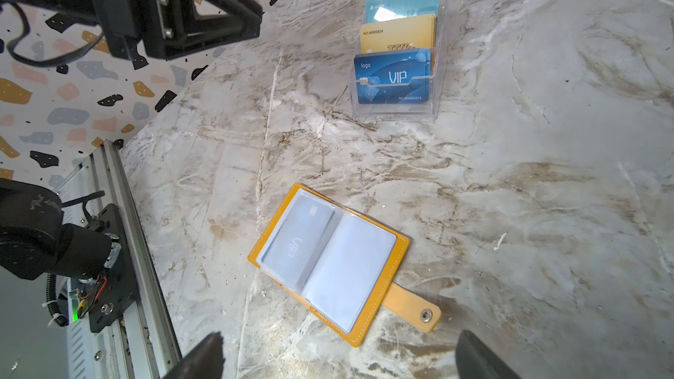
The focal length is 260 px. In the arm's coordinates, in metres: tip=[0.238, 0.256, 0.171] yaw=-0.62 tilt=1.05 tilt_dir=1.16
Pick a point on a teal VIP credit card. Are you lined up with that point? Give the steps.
Teal VIP credit card: pixel (419, 1)
Where the gripper would land if lowered vertically: (401, 357)
Gap right in the image ≈ 0.077 m
Gap up in the image ≈ 0.329 m
Image right, in the arm's axes = (cos(yaw), sin(yaw)) = (cos(-0.62), sin(-0.62)) = (0.814, -0.581)
Image up, in the arm's axes = (-sin(yaw), cos(yaw)) = (0.581, 0.814)
Move = gap right × image right + gap up × image up = 0.077 × (0.814, -0.581) + 0.329 × (0.581, 0.814) = (0.254, 0.223) m
New position = tip + move = (0.238, 0.256) + (0.254, 0.223) = (0.492, 0.479) m
Distance to move = √(0.254² + 0.223²) = 0.338 m
Lined up (within 0.02 m)? 0.338 ≥ 0.02, so no
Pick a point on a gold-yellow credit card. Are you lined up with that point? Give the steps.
Gold-yellow credit card: pixel (409, 32)
Where the gripper would land if lowered vertically: (401, 357)
Gap right in the image ≈ 0.059 m
Gap up in the image ≈ 0.301 m
Image right, in the arm's axes = (cos(yaw), sin(yaw)) = (cos(-0.62), sin(-0.62)) = (0.814, -0.581)
Image up, in the arm's axes = (-sin(yaw), cos(yaw)) = (0.581, 0.814)
Move = gap right × image right + gap up × image up = 0.059 × (0.814, -0.581) + 0.301 × (0.581, 0.814) = (0.223, 0.211) m
New position = tip + move = (0.238, 0.256) + (0.223, 0.211) = (0.461, 0.467) m
Distance to move = √(0.223² + 0.211²) = 0.307 m
Lined up (within 0.02 m)? 0.307 ≥ 0.02, so no
